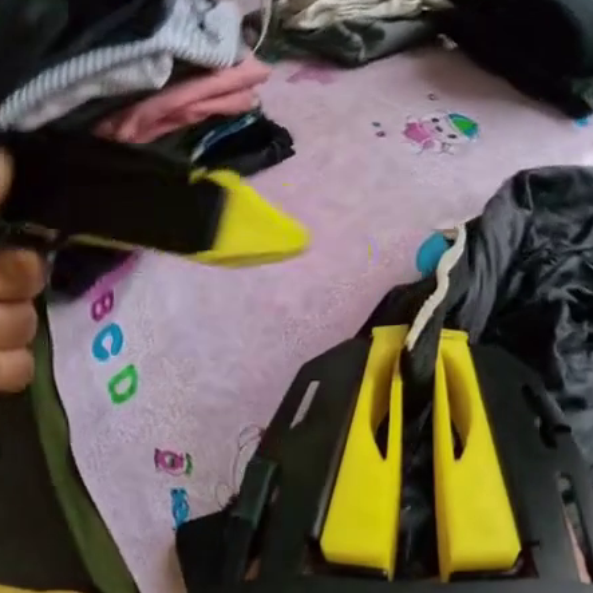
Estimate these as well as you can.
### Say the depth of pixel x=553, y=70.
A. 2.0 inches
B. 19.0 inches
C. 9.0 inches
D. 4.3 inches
B.

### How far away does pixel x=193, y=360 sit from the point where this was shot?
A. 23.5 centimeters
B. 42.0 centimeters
B.

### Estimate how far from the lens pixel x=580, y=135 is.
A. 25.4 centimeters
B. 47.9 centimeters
B.

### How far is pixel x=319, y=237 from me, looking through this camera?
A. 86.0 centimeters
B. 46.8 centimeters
B.

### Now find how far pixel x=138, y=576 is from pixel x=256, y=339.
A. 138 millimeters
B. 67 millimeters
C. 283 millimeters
C.

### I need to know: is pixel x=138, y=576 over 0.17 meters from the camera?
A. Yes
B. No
A.

